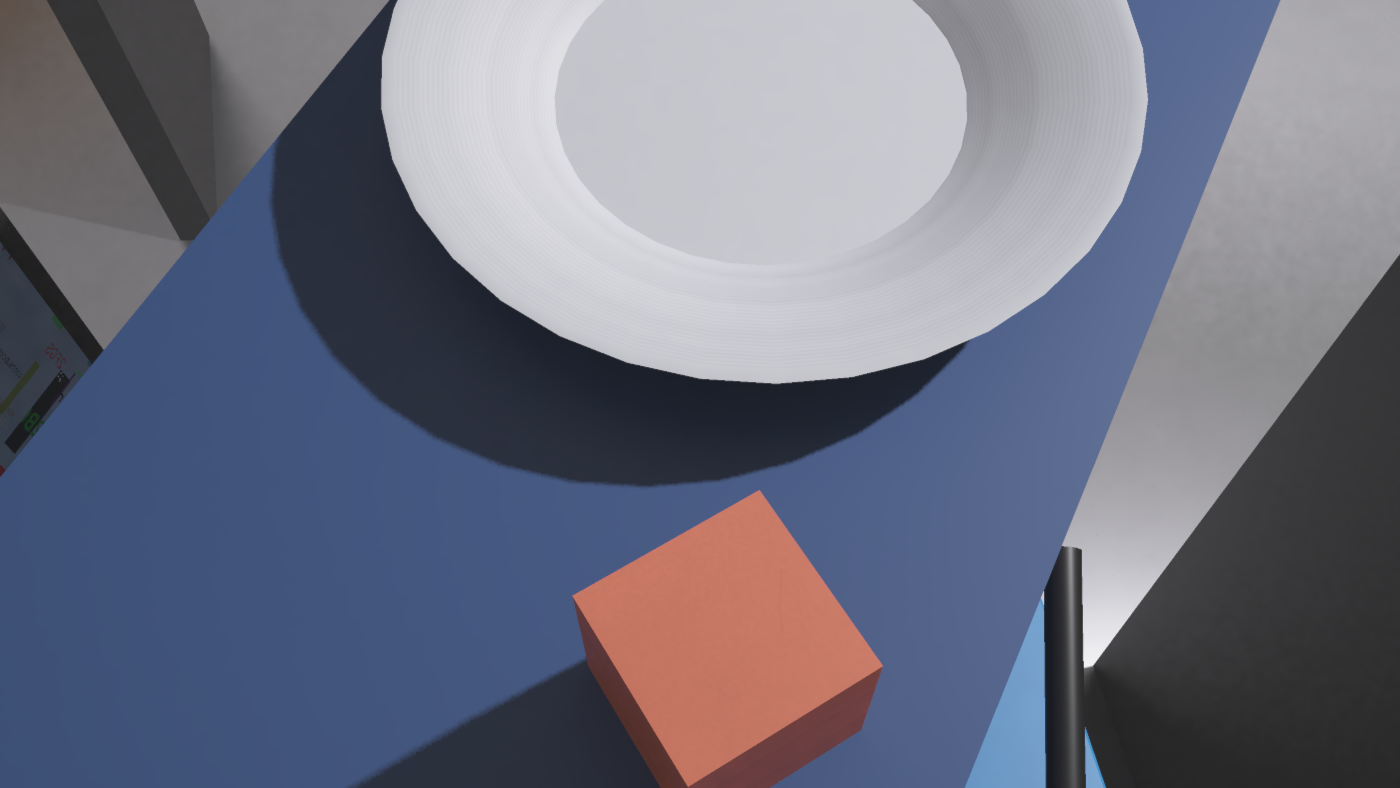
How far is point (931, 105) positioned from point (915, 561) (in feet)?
0.343

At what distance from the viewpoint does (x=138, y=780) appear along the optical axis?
0.239 m

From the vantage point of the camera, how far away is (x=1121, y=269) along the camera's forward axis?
0.946 feet

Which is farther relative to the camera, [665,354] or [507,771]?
[665,354]

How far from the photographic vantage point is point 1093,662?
6.082 ft

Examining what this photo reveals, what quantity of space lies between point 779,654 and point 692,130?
0.131 meters

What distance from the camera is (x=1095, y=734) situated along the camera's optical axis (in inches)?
71.15

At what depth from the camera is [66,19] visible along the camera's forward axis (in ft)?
5.814

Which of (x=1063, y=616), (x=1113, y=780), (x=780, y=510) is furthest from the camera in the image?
(x=1113, y=780)

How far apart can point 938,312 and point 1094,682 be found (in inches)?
66.50

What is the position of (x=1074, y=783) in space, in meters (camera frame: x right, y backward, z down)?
(0.203, -0.766, 0.211)

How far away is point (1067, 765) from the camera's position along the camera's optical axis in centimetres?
76.9

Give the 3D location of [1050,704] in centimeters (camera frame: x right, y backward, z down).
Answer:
(19.5, -78.5, 17.2)

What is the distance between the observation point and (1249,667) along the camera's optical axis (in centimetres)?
139.6

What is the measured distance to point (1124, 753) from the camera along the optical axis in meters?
1.793

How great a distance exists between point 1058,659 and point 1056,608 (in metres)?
0.029

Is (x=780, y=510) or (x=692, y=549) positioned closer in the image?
(x=692, y=549)

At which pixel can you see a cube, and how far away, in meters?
[727, 654], 0.213 meters
